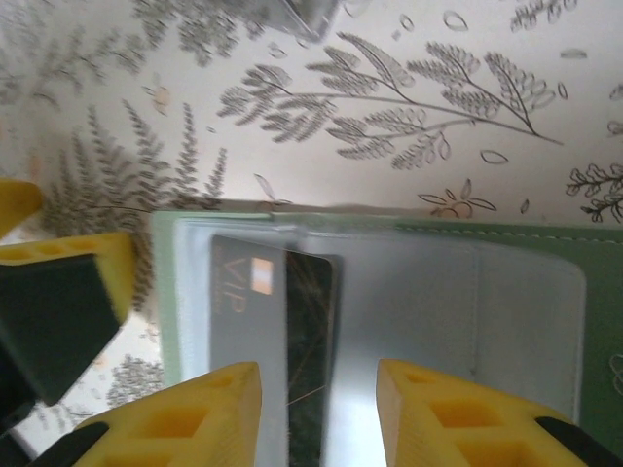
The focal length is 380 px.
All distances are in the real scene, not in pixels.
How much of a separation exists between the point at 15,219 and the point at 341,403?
0.214m

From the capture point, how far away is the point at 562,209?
89mm

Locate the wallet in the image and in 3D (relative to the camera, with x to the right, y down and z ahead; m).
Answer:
[545,293], at (0.056, 0.014, 0.091)

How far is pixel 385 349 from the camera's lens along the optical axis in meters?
0.112

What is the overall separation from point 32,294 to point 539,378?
15.1 cm

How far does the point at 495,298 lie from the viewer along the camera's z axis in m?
0.096

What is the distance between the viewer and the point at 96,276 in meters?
0.141

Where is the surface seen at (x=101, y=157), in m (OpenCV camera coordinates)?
(-0.106, -0.038, 0.189)

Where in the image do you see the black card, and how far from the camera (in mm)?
(311, 332), 125 mm

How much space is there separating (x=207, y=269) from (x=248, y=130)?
5.6cm

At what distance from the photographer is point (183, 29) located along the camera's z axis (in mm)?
151

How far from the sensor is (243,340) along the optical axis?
0.464 feet

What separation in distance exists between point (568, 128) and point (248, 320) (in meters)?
0.113

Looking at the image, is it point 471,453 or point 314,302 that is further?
point 314,302

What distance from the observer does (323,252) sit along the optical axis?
0.122 metres

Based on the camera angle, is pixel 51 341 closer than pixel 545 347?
No

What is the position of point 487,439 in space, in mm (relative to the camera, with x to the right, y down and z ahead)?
(27, 32, 58)

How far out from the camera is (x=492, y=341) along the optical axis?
97 millimetres

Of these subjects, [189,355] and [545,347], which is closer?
[545,347]
